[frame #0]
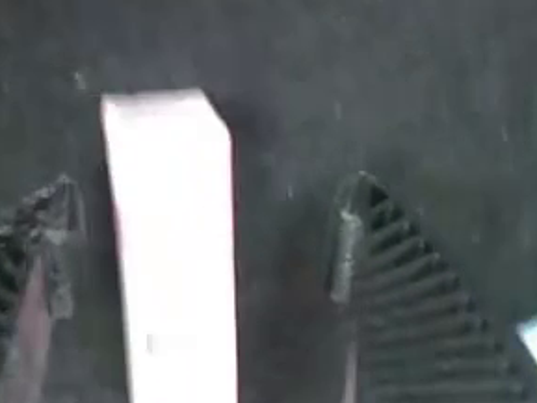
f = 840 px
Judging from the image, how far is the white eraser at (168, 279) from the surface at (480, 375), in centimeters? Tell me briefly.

Straight line: 4.3 centimetres.

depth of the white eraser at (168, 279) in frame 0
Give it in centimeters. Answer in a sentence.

I'd estimate 11.9 centimetres.

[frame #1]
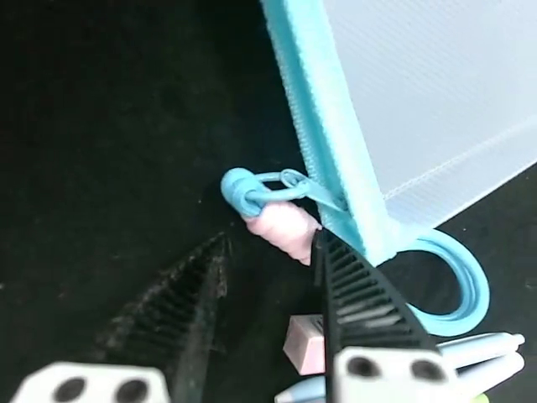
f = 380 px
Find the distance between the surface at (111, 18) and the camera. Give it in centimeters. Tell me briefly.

Looks like 10.2 centimetres.

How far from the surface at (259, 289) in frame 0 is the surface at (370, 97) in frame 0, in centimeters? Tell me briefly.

About 3.8 centimetres apart.

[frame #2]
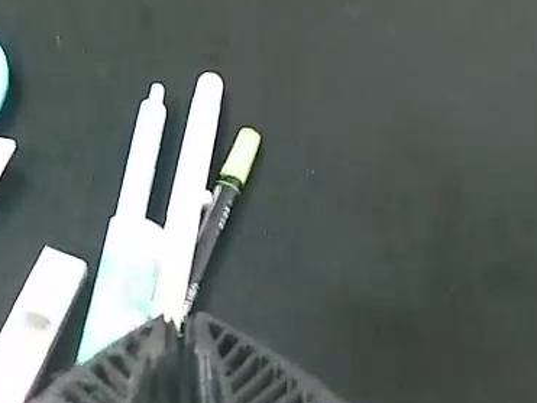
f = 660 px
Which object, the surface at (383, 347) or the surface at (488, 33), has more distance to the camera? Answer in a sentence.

The surface at (488, 33) is further.

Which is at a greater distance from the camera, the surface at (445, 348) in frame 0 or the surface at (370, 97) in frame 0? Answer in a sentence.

It would be the surface at (370, 97) in frame 0.

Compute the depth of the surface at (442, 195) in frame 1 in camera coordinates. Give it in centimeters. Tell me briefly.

15.4 centimetres, roughly.

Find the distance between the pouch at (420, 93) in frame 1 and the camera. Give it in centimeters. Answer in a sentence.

It's 15.0 centimetres away.

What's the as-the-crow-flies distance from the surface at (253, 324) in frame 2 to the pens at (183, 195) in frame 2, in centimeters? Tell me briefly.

Close to 5.6 centimetres.

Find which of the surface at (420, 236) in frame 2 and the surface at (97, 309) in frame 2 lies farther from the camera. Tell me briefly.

The surface at (420, 236) in frame 2.

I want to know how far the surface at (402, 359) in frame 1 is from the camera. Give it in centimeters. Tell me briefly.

7.7 centimetres or so.

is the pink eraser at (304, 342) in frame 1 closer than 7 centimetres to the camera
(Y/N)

N.

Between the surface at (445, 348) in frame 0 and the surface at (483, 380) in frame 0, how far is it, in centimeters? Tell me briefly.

Around 0.6 centimetres.

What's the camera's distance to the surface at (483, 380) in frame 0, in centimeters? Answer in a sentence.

I'd estimate 9.7 centimetres.

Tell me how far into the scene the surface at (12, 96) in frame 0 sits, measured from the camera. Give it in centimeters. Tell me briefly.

Somewhere near 12.4 centimetres.

